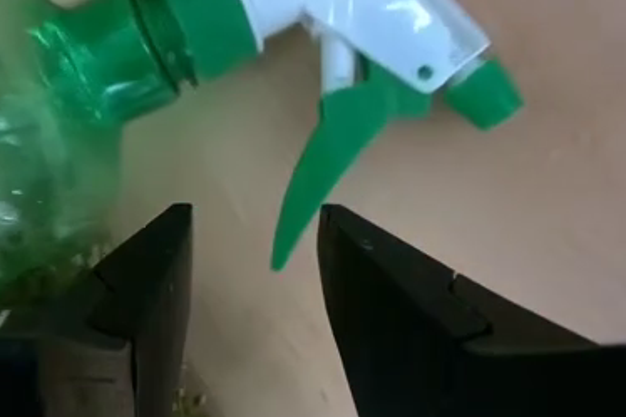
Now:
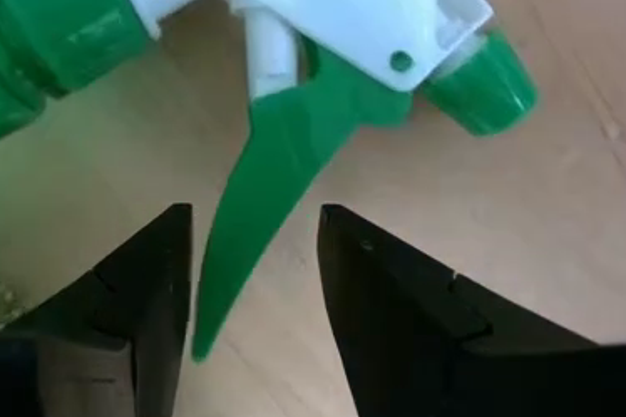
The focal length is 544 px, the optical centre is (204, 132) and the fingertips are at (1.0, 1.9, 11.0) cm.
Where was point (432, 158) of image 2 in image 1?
[445, 147]
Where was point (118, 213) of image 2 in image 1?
[210, 184]
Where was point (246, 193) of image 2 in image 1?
[314, 161]
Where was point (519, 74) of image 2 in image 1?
[509, 85]
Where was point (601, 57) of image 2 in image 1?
[571, 80]
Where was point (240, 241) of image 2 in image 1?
[306, 198]
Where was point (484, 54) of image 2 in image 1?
[483, 71]
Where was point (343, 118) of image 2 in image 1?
[385, 108]
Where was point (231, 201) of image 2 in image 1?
[304, 167]
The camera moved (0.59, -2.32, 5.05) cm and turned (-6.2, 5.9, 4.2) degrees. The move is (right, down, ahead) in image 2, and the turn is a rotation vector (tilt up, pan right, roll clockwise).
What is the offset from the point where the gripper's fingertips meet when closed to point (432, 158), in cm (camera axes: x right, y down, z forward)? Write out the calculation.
Match in image 1: (445, 147)
Lens distortion: small
Without the rotation = (445, 147) rotated by (6.2, -5.9, -4.2) degrees = (380, 73)
Disparity in y = 73 - 158 = -85 px
Pixels from centre = 73 - 132 = -59 px
Depth = (focal length · move down - pixels from centre · move ahead) / disparity = (544 · (-2.32) - (-59) · 5.05) / (-85) = (-1262.08 - (-297.95)) / (-85) = -964.13 / (-85) = 11.3 cm
Right of the camera = (x - centre x) · depth / focal length = (432 - 204) · 11.3 / 544 = 4.7 cm
Down from the camera = (y - centre y) · depth / focal length = (158 - 132) · 11.3 / 544 = 0.5 cm
Offset = (right, down, depth) - fingertips = (4.7, 0.5, 11.3) - (1.0, 1.9, 11.0) = (3.7, -1.4, 0.3) cm
Between the fingers? maybe
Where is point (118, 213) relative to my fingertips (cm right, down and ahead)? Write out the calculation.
Match in image 1: (210, 184)
Lens distortion: small
Without the rotation = (210, 184) rotated by (6.2, -5.9, -4.2) degrees = (156, 127)
Disparity in y = 127 - 213 = -86 px
Pixels from centre = 127 - 132 = -5 px
Depth = (focal length · move down - pixels from centre · move ahead) / disparity = (544 · (-2.32) - (-5) · 5.05) / (-86) = (-1262.08 - (-25.25)) / (-86) = -1236.83 / (-86) = 14.4 cm
Right of the camera = (x - centre x) · depth / focal length = (118 - 204) · 14.4 / 544 = -2.3 cm
Down from the camera = (y - centre y) · depth / focal length = (213 - 132) · 14.4 / 544 = 2.1 cm
Offset = (right, down, depth) - fingertips = (-2.3, 2.1, 14.4) - (1.0, 1.9, 11.0) = (-3.3, 0.2, 3.4) cm
Between the fingers? no
